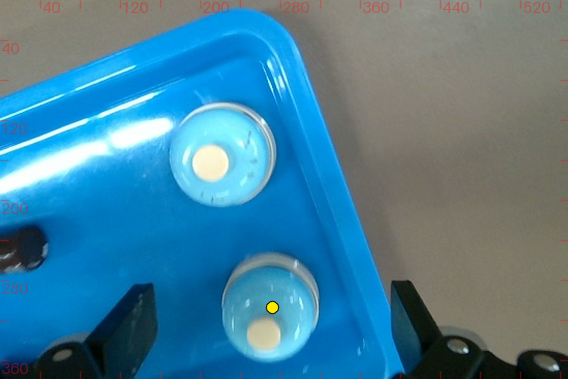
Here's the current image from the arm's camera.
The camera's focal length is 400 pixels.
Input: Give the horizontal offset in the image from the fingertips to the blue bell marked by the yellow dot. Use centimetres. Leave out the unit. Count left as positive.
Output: 0.4
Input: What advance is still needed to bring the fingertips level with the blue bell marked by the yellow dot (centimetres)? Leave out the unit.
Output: 6.9
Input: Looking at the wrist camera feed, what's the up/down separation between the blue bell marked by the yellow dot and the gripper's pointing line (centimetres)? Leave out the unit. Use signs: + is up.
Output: -4.6
